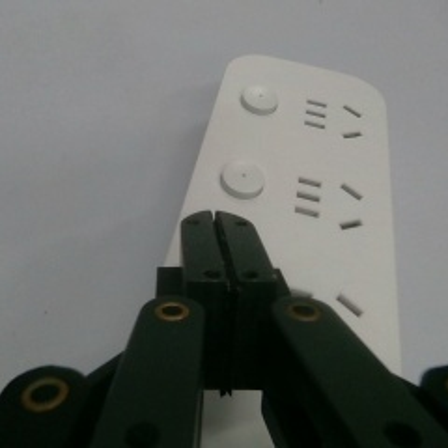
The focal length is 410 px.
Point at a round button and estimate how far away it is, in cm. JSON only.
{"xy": [241, 174], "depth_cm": 13.3}
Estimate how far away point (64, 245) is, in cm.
15.0
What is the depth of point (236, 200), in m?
0.130
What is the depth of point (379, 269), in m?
0.119
